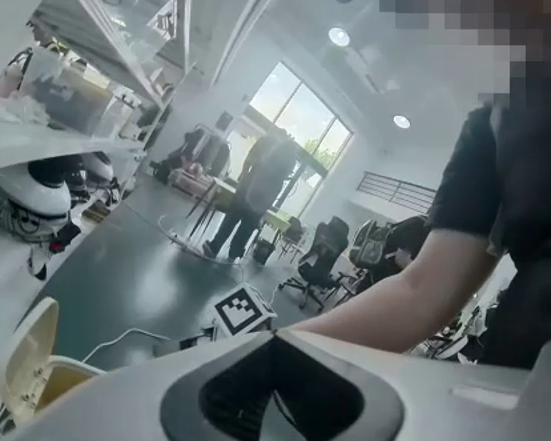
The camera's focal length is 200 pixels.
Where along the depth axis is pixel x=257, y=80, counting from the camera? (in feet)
13.0
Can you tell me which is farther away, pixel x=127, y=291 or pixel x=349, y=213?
pixel x=349, y=213
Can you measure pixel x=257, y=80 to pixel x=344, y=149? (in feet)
9.6
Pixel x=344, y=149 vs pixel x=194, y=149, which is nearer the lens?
pixel x=194, y=149
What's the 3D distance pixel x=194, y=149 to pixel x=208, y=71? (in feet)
4.8
